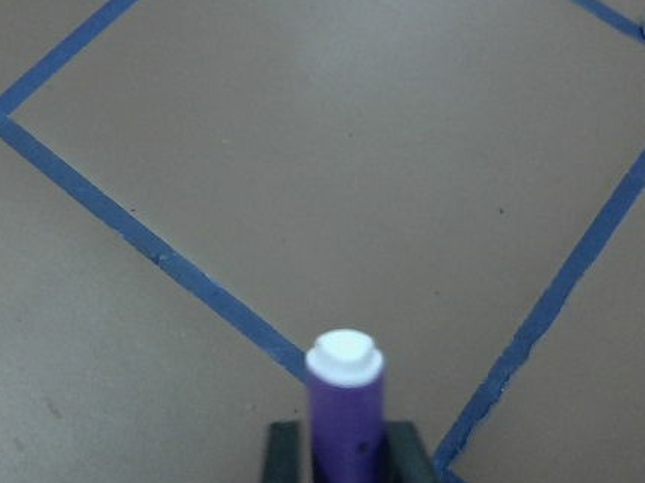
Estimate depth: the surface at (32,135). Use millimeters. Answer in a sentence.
Along the camera's viewing axis, the surface at (32,135) is 307 millimeters out.

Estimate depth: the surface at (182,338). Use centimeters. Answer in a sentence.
The distance between the lens and the surface at (182,338) is 28.4 centimeters.

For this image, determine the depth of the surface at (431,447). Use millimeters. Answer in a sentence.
The surface at (431,447) has a depth from the camera of 280 millimeters.

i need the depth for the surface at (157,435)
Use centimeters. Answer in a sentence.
The surface at (157,435) lies at roughly 27.1 centimeters from the camera.

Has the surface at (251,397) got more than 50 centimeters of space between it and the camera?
no

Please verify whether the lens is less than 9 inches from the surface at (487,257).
no

